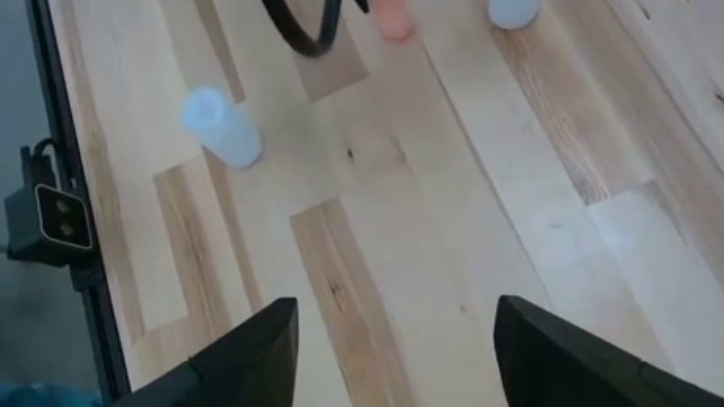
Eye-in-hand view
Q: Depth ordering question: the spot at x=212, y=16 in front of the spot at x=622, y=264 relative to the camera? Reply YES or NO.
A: NO.
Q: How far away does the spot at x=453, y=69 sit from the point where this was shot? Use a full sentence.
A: The spot at x=453, y=69 lies at roughly 35.8 centimetres from the camera.
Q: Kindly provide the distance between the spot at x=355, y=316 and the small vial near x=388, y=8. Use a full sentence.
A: A string stretched from the spot at x=355, y=316 to the small vial near x=388, y=8 would measure 20.1 centimetres.
